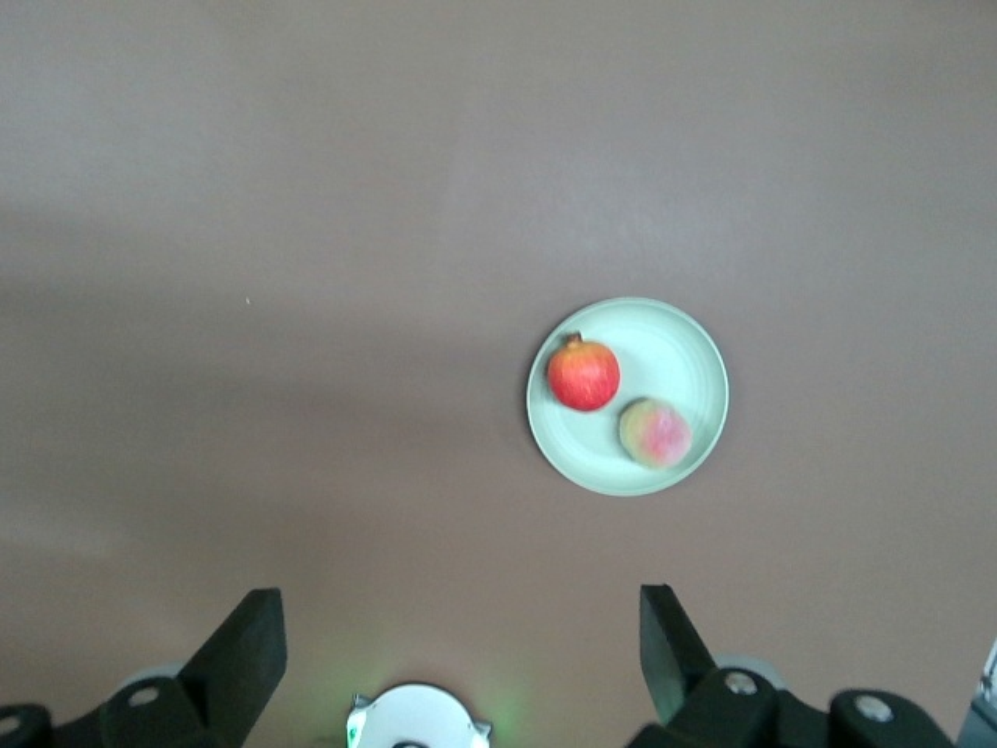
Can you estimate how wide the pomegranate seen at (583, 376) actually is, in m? approximately 0.075 m
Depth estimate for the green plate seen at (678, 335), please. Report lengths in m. approximately 0.675 m
